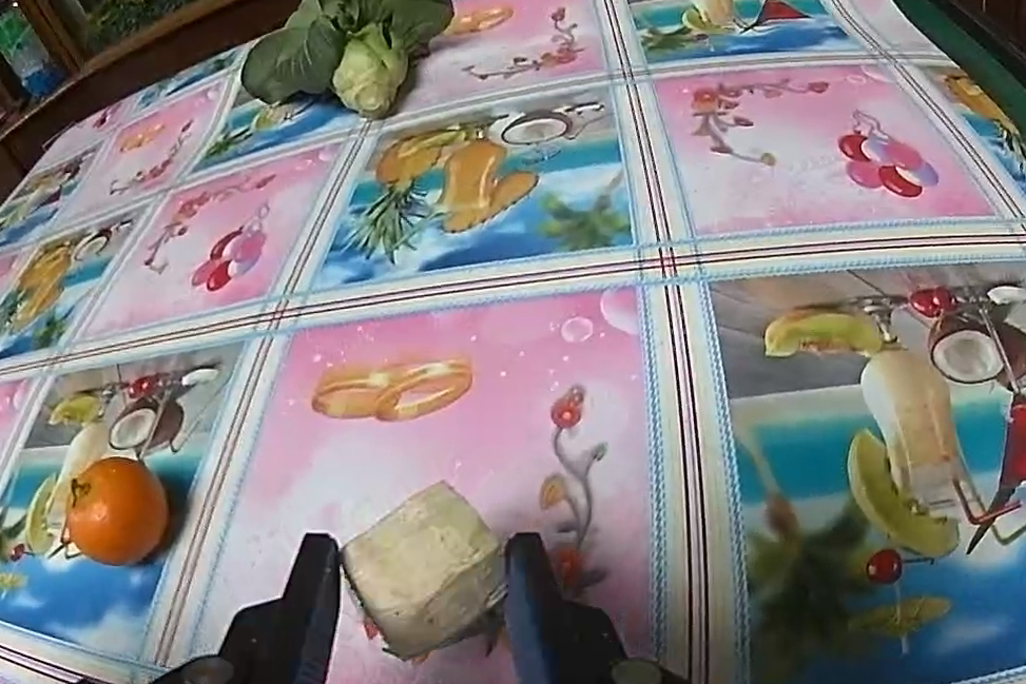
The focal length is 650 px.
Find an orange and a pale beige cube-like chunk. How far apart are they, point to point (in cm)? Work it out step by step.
Orange: pixel (116, 513), depth ≈ 18.0 cm
Pale beige cube-like chunk: pixel (426, 570), depth ≈ 11.0 cm
Difference in the image plane ≈ 9.3 cm
Depth difference = 18.0 − 11.0 = 7.0 cm
Straight-line distance = √(difference in the image plane² + depth difference²) = √(9.3² + 7.0²) = 11.6 cm
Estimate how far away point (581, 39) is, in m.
0.330
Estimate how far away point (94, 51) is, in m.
1.232
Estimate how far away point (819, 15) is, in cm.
27.5
